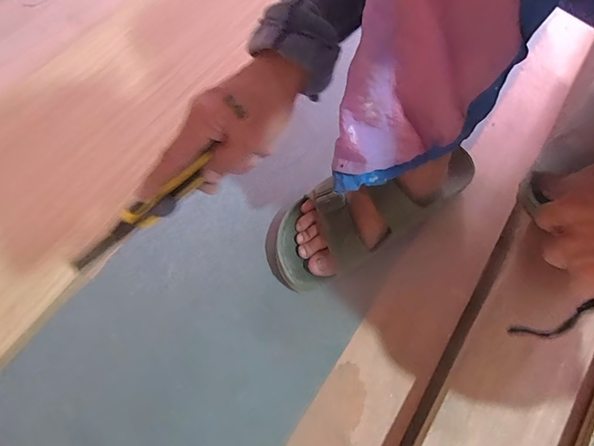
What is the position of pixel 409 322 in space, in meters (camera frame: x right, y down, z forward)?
(0.139, 0.123, 0.473)

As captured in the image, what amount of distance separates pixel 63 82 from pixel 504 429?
703mm

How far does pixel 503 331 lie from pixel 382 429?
6.89 inches

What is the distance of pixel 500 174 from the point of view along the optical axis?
567 mm

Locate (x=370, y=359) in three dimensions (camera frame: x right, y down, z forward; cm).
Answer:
(8.6, 16.0, 45.1)

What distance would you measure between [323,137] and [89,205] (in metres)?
0.33

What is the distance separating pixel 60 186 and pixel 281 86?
0.34 m

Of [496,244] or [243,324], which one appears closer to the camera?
[243,324]

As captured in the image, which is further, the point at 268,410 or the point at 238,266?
the point at 238,266

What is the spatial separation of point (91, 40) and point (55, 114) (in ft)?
0.47

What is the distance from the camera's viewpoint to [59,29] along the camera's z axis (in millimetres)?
604

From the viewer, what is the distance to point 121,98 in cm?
54.5

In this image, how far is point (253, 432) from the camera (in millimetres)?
415

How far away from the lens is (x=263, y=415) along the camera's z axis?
424mm

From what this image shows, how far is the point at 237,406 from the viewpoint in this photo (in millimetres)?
430

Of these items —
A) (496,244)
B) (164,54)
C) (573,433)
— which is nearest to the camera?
(573,433)

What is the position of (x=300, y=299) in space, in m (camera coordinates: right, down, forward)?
(0.004, 0.096, 0.483)

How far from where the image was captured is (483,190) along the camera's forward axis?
0.55 metres

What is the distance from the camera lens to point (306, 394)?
1.424 feet

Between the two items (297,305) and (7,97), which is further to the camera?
(7,97)

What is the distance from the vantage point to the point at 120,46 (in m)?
0.58

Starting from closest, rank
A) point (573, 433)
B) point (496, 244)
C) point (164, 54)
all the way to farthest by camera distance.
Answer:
point (573, 433), point (496, 244), point (164, 54)

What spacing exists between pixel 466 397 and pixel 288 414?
0.629 feet
